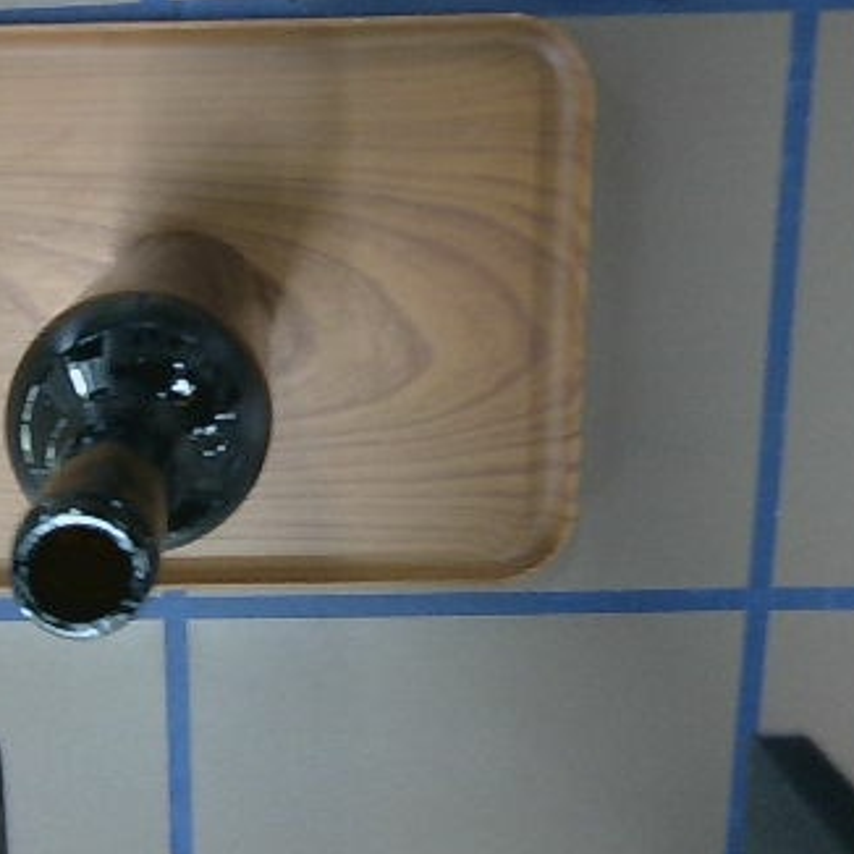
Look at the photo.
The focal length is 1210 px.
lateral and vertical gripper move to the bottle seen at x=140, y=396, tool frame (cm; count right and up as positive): (-5, +3)
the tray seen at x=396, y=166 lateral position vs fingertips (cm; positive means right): +4
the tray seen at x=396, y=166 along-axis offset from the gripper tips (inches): 12
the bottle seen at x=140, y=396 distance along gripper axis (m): 0.15
